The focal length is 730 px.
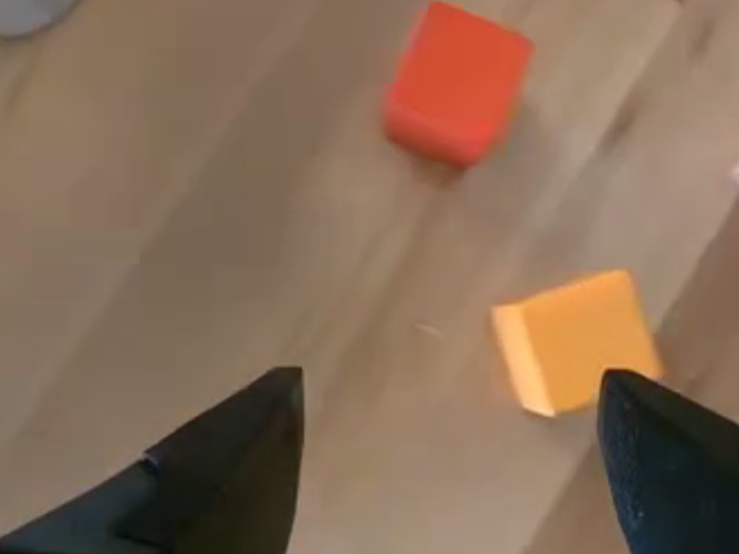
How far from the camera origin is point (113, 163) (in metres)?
0.21

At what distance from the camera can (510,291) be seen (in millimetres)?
210

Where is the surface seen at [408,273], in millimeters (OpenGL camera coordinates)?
(11, 1, -210)

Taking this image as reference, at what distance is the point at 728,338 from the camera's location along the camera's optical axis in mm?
211

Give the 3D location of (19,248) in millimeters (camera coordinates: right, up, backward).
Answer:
(-97, 8, -206)

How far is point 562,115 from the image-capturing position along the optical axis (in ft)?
0.70

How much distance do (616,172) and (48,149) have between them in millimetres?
164

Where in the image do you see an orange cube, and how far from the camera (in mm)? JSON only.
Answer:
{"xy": [577, 343], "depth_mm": 179}

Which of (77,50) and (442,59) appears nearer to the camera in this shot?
(442,59)

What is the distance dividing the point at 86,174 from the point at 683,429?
0.18m

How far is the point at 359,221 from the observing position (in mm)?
210

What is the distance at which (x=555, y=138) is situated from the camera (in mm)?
214

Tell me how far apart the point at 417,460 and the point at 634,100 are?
0.12 m

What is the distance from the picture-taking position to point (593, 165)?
0.21m

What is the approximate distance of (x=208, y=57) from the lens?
212 millimetres

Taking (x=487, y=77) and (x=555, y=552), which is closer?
(x=487, y=77)

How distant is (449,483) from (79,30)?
0.547 ft
